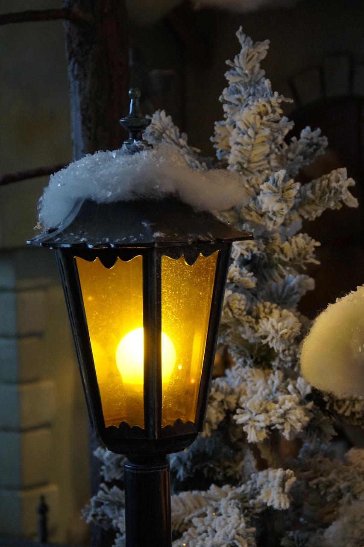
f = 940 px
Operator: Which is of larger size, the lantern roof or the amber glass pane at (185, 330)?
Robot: If the lantern roof and the amber glass pane at (185, 330) were placed side by side, the bigger would be the lantern roof.
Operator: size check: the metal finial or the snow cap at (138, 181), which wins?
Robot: In actual size, the bigger of the snow cap at (138, 181) and the metal finial is the snow cap.
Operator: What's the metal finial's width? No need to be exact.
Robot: The real-world width of the metal finial is close to 1in.
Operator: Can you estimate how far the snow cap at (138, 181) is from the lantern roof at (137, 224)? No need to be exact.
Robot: The estimated distance from the snow cap at (138, 181) to the lantern roof at (137, 224) is 2in.
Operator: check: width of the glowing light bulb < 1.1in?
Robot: No.
